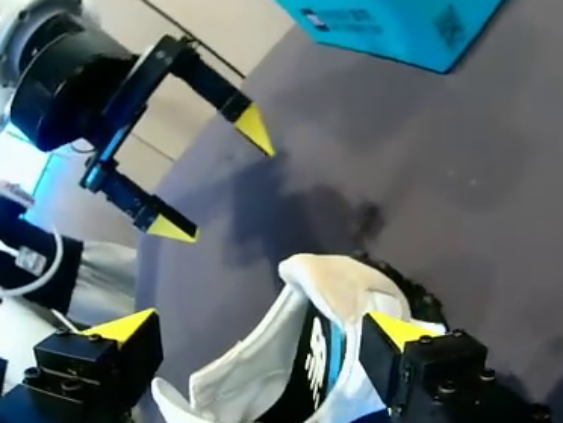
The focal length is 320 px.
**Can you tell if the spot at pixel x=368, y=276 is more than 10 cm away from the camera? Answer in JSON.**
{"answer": true}

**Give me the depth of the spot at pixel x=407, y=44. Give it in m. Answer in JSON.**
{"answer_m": 0.315}

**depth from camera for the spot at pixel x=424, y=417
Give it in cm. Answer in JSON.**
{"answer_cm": 5.8}

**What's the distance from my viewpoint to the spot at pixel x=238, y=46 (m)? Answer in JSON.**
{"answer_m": 1.429}

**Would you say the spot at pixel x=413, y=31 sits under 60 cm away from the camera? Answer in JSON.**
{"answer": true}

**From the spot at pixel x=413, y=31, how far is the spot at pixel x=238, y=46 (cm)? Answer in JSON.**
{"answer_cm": 135.8}

